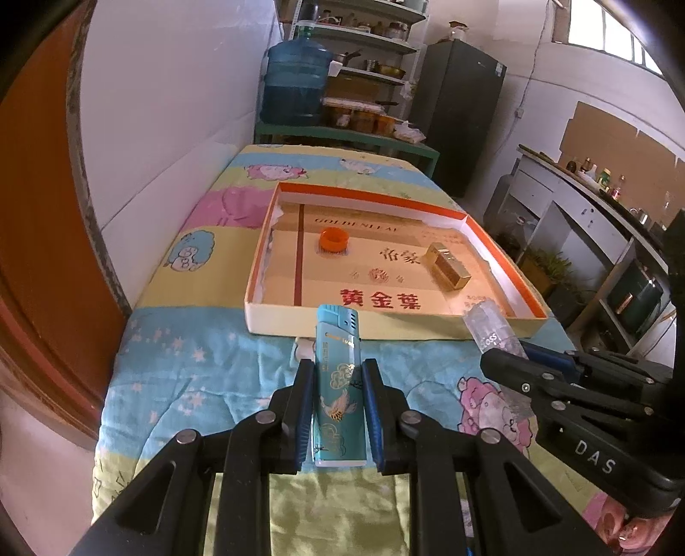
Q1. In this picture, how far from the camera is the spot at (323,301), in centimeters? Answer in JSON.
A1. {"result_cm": 22.4}

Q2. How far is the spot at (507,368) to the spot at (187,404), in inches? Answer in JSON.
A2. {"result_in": 7.6}

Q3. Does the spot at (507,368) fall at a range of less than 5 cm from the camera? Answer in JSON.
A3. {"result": false}

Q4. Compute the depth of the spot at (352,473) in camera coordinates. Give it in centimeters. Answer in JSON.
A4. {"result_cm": 13.0}

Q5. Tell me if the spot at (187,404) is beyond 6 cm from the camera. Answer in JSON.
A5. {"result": true}

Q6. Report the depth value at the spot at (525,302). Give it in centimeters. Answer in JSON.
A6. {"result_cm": 25.8}

